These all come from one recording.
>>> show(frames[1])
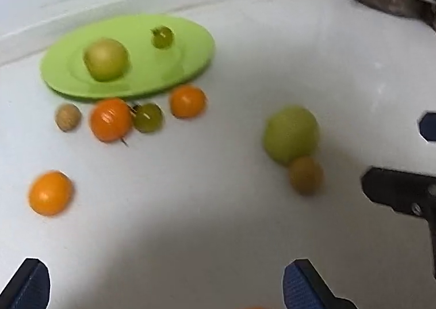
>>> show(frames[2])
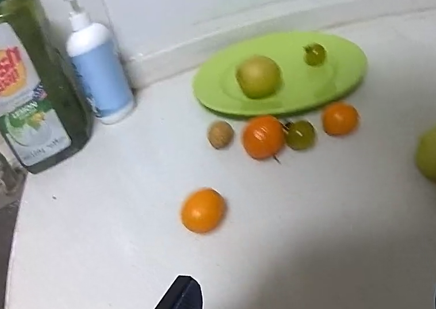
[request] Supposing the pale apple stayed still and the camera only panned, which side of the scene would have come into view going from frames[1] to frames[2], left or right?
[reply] left
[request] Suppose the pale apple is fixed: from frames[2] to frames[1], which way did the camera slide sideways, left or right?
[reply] right
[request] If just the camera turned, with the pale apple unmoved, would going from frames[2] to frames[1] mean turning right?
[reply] yes
